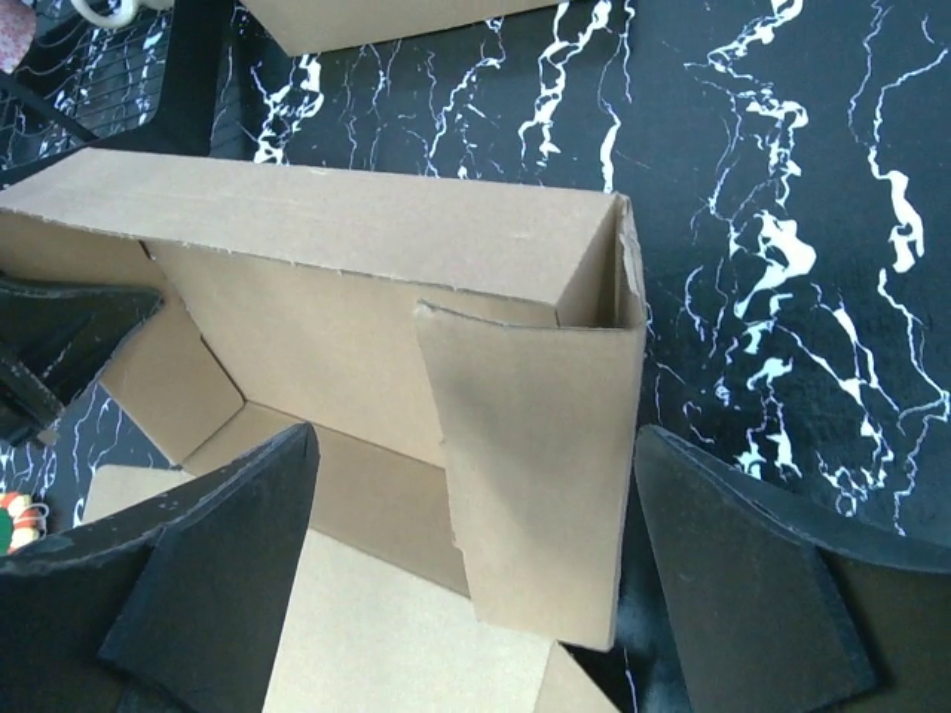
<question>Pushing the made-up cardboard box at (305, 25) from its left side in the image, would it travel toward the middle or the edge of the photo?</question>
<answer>The middle.</answer>
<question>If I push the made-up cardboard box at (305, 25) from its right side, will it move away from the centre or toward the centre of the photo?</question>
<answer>Away from the centre.</answer>
